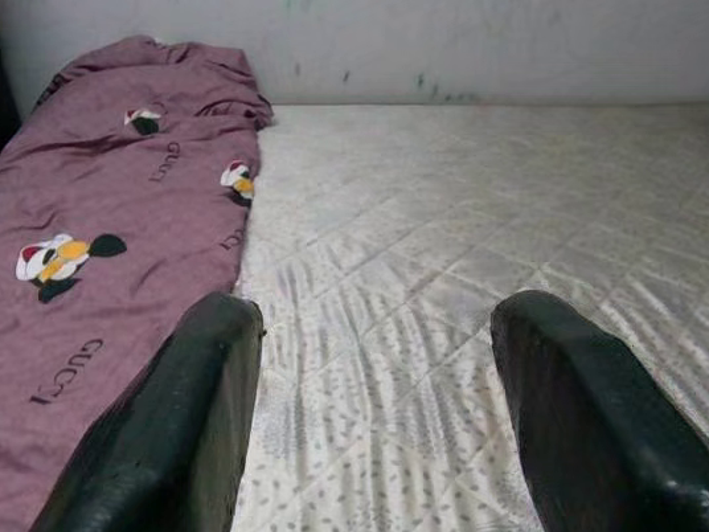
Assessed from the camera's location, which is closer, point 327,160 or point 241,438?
point 241,438

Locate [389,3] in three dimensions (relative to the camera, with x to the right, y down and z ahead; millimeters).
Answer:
(77, -588, 1221)

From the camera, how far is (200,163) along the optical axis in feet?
3.077

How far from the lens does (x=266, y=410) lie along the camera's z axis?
53.5 cm

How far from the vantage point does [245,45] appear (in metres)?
1.230

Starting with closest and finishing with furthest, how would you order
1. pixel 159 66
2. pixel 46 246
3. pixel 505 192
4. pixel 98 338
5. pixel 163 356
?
pixel 163 356 → pixel 98 338 → pixel 46 246 → pixel 505 192 → pixel 159 66

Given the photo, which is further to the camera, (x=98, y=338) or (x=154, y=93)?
(x=154, y=93)

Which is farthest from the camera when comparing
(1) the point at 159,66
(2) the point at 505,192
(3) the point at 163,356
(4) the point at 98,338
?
(1) the point at 159,66

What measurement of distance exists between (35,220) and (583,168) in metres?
0.959

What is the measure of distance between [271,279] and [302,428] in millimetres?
248

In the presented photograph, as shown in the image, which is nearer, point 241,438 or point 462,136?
point 241,438

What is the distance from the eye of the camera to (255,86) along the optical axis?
122.3cm

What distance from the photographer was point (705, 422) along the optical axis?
54.7cm

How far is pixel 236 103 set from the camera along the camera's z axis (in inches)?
43.35

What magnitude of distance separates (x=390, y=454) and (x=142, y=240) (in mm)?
465

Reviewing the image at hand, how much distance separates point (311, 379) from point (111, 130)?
682 millimetres

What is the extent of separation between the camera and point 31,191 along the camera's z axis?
841 millimetres

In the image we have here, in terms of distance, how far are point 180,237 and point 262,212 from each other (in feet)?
0.502

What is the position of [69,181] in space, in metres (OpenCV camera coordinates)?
(-0.469, -0.138, 0.870)

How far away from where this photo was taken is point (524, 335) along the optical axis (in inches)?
3.61

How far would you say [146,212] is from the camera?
2.643 ft

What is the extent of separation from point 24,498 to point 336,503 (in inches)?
10.05

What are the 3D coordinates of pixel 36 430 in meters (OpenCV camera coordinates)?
(-0.291, 0.151, 0.477)
